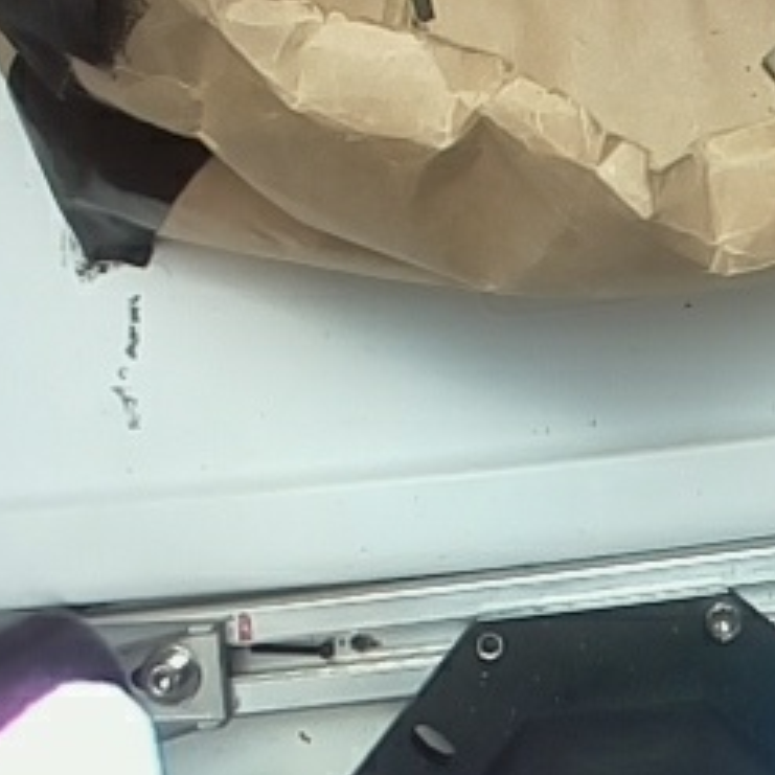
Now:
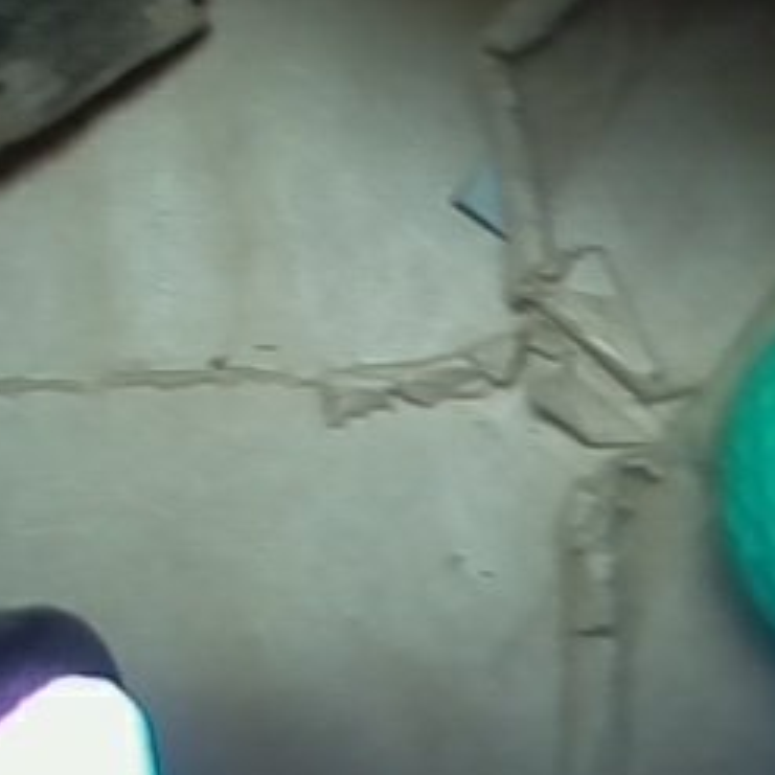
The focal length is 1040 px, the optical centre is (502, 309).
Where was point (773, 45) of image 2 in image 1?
out of view
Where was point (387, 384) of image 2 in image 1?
out of view
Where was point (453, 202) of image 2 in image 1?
out of view
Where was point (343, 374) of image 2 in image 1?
out of view
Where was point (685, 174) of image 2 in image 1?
out of view
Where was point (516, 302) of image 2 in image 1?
out of view
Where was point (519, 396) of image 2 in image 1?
out of view
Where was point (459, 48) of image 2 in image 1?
out of view
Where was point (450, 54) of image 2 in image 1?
out of view
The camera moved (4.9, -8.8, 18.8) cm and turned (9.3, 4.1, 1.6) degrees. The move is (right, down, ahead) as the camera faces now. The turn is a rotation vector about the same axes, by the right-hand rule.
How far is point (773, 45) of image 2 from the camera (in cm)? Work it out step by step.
Same point in image 1: out of view, so can't triangulate
Depth ≈ 13.2 cm
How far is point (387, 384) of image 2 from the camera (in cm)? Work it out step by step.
Same point in image 1: out of view, so can't triangulate
Depth ≈ 12.5 cm
